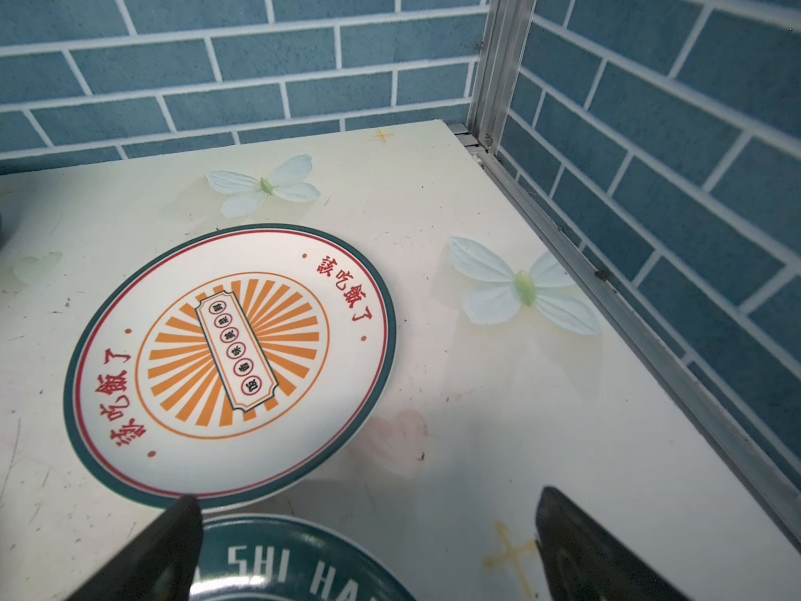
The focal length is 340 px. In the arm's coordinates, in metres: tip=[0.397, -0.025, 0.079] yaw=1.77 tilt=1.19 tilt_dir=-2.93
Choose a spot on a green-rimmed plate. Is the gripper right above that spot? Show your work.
Green-rimmed plate: pixel (230, 370)
Going straight down, the gripper lands at: (363, 544)
Error right in the picture ≈ -0.079 m
Error up in the picture ≈ 0.085 m
Picture right, in the arm's axes = (cos(yaw), sin(yaw)) = (cos(1.77), sin(1.77)) = (-0.198, 0.980)
Picture up, in the arm's axes = (-sin(yaw), cos(yaw)) = (-0.980, -0.198)
Move = error right × picture right + error up × picture up = -0.079 × (-0.198, 0.980) + 0.085 × (-0.980, -0.198) = (-0.068, -0.094) m
New position = tip + move = (0.397, -0.025) + (-0.068, -0.094) = (0.329, -0.119) m
Length of the move = √((-0.068)² + (-0.094)²) = 0.116 m
Lined up (within 0.02 m)? 0.116 ≥ 0.02, so no
